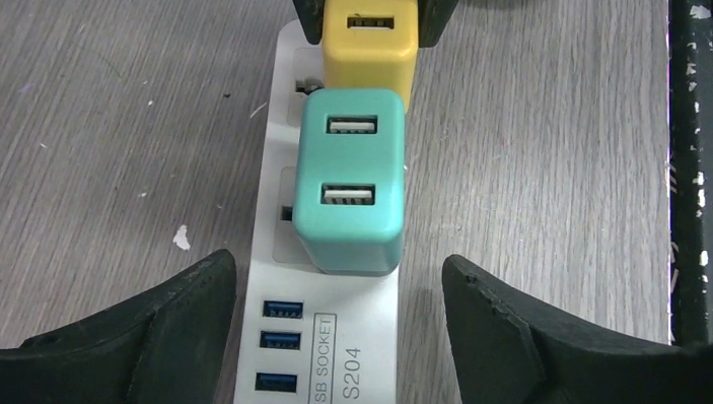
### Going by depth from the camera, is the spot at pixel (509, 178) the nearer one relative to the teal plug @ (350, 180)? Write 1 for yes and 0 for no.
0

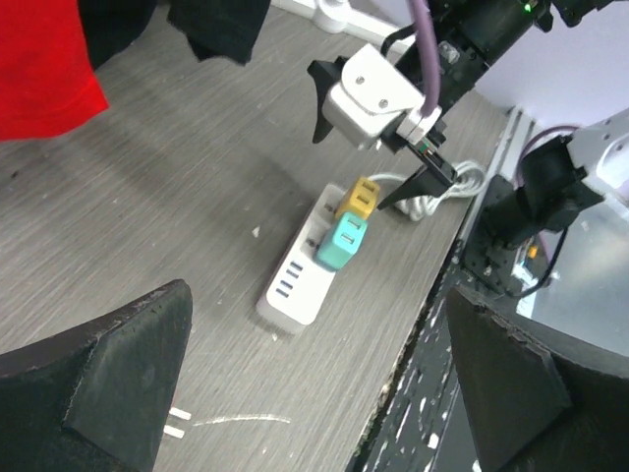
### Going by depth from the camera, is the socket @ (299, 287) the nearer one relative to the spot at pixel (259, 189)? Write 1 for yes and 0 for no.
1

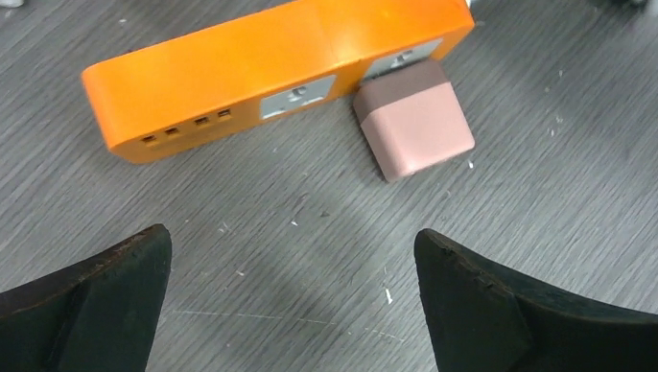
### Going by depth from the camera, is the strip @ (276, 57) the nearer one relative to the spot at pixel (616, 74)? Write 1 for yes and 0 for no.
1

